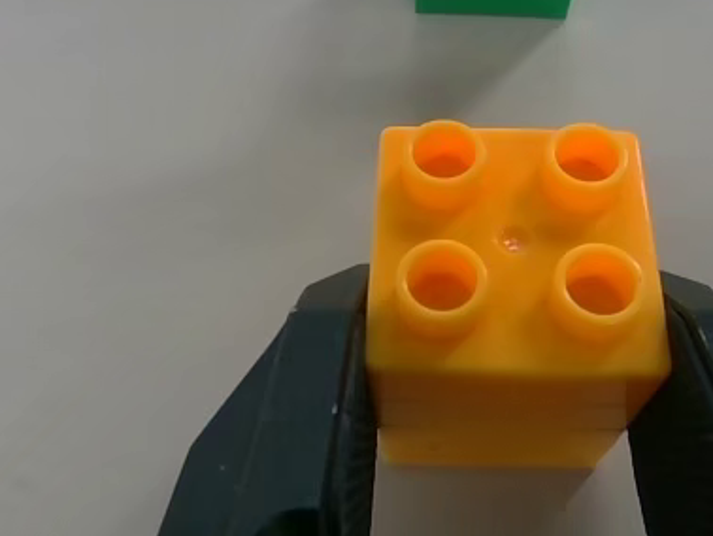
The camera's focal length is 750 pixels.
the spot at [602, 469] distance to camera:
4 in
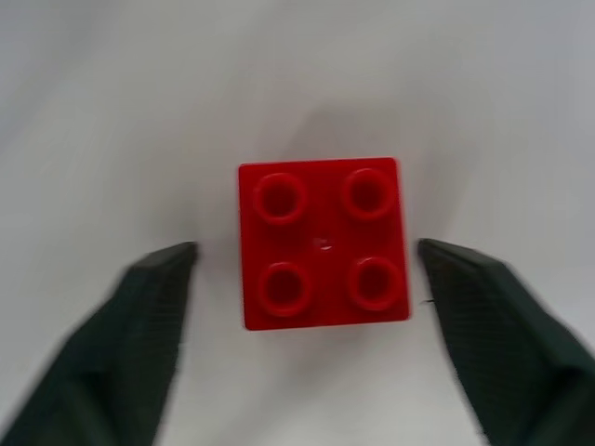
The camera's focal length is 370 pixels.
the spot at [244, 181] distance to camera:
4 in
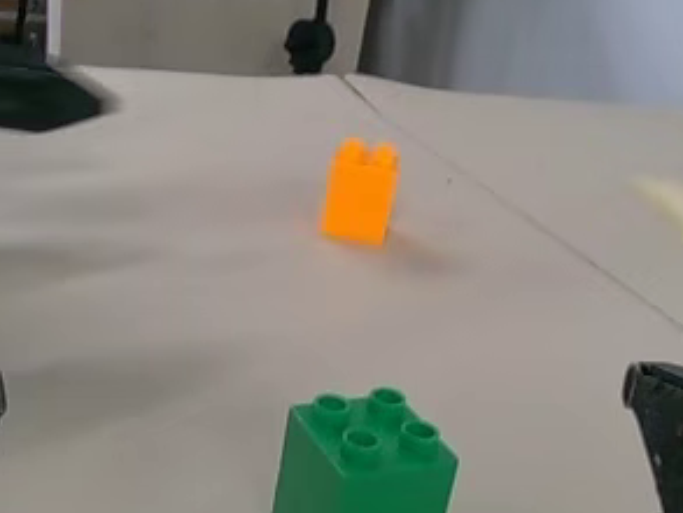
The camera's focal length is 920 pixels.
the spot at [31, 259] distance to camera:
14 in
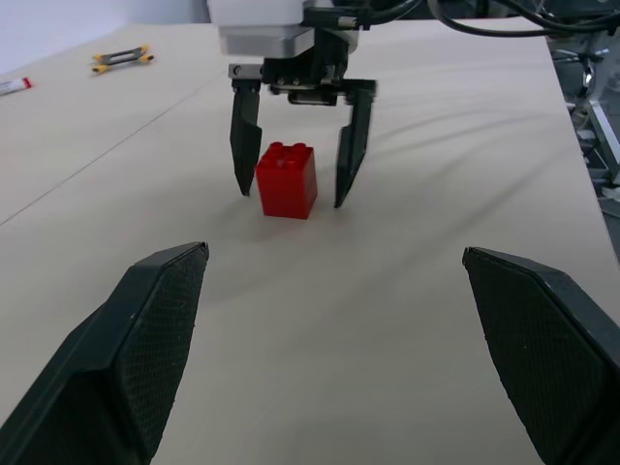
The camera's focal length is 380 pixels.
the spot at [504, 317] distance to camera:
3 in
